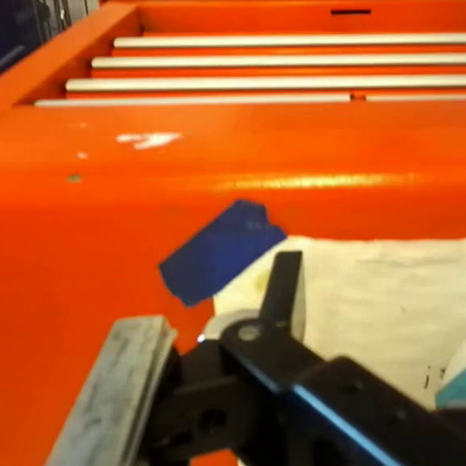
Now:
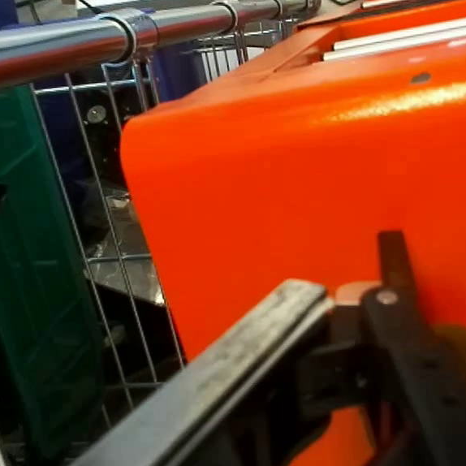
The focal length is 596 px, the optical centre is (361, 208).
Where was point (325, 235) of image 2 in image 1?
[9, 267]
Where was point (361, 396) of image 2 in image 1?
on the gripper
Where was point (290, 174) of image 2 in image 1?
out of view
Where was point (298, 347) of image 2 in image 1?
on the gripper
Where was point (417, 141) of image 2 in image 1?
[70, 219]
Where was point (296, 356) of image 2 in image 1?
on the gripper
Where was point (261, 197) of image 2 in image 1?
out of view
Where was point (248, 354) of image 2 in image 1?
on the gripper
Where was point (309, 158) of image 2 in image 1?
out of view
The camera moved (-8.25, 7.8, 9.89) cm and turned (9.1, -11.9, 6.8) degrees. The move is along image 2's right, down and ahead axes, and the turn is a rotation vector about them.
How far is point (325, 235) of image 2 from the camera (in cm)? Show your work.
Match in image 1: (9, 267)
Lens distortion: small
With the camera's turn undone = (9, 267) rotated by (-9.1, 11.9, -6.8) degrees = (165, 387)
Shift in x = 165 - 325 = -160 px
Pixels from centre = 165 - 361 = -196 px
Depth = (focal length × move right - pixels from centre × move ahead) / shift = (596 × (-8.25) - (-196) × 9.89) / (-160) = (-4917 - (-1938.44)) / (-160) = -2978.56 / (-160) = 18.6 cm
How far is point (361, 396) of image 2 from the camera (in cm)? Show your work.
Match in image 1: it moves with the camera, so can't triangulate
Estimated depth ≈ 12.4 cm
